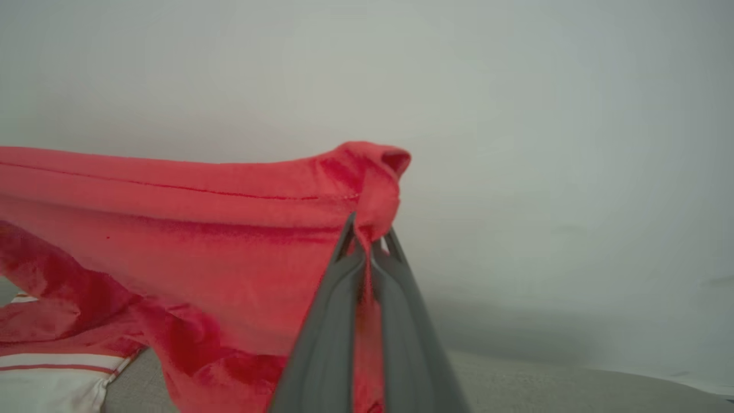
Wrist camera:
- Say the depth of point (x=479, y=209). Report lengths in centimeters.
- Approx. 27.1 centimeters.
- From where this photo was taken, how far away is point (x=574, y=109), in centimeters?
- Approx. 20.2 centimeters.
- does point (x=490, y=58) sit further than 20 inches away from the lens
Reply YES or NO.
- NO.
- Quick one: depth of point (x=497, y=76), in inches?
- Approx. 8.4 inches.
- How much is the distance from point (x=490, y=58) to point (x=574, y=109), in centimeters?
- Approx. 7.4 centimeters.
